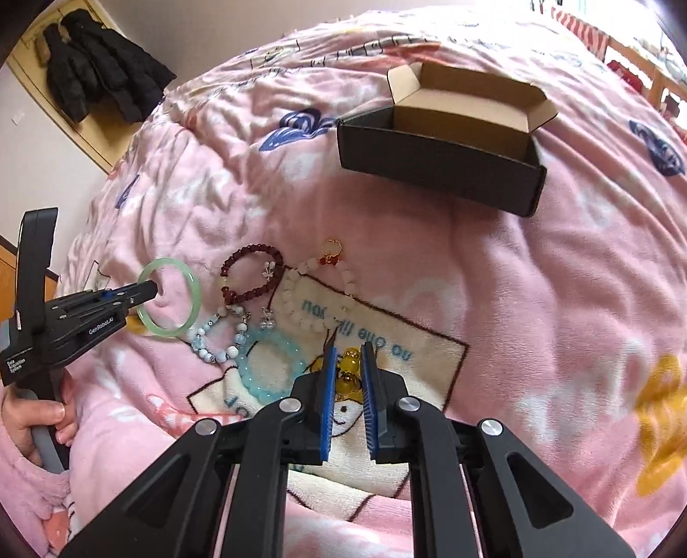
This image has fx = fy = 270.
[request] Estimate the camera's range to the open cardboard box. Use centimetres. No need to be exact.
[reply] 14 centimetres
[request] Tell me the distance from the viewpoint to the surface at column 406, row 205. Use centimetres. No need to be exact.
[reply] 22 centimetres
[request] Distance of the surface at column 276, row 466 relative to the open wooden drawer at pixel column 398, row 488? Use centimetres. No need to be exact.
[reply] not in view
[request] What is the distance between the camera and the surface at column 560, row 400? Use centimetres. No need to be exact.
[reply] 12 centimetres
